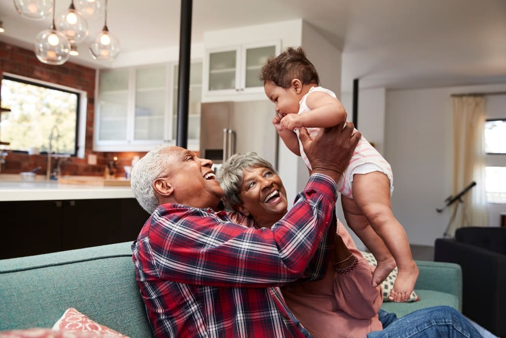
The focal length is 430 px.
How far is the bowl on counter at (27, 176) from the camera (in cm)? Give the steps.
Edges: (20, 177), (35, 176)
True span ≈ 19.8 cm
Span in the image = sqrt((35 - 20)^2 + (177 - 176)^2) = 15 px
Depth = focal length * true span / span in the image = 430 * 19.8 / 15 = 567.6 cm
